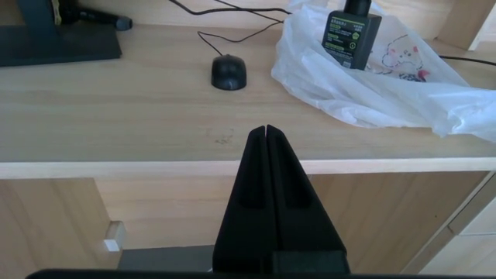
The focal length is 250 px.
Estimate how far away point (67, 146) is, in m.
0.23
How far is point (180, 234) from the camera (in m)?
1.00
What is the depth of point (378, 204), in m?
0.49
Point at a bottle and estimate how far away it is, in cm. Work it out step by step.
Pixel: (352, 28)
Endpoints: (327, 23), (375, 39)
Size in pixels = sqrt((375 - 327)**2 + (39 - 23)**2) = 51 px
Real size ~ 6.7 cm
Depth = focal length * real size / size in pixels = 250 * 6.7 / 51 = 32.8 cm
